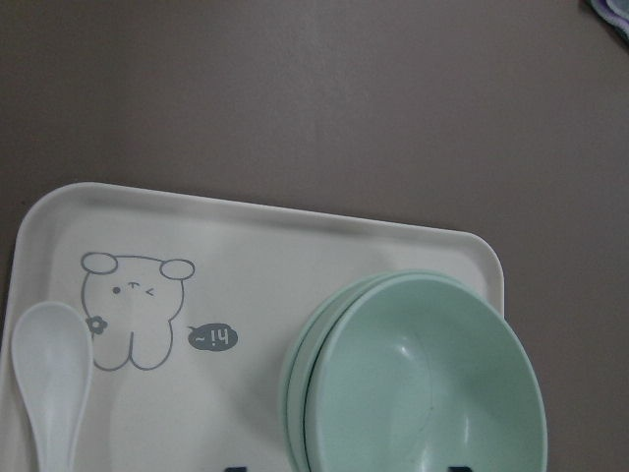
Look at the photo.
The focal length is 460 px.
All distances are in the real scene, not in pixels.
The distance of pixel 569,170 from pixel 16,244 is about 0.398 meters.
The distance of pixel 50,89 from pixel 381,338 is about 0.234 meters.
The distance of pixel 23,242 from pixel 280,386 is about 0.158 meters.
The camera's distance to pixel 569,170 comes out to 0.380 meters.
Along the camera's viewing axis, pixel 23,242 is 0.234 meters out.
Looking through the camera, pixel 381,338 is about 0.273 meters away.
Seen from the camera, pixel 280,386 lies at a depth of 0.266 meters.
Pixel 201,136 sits 0.276 meters from the camera.
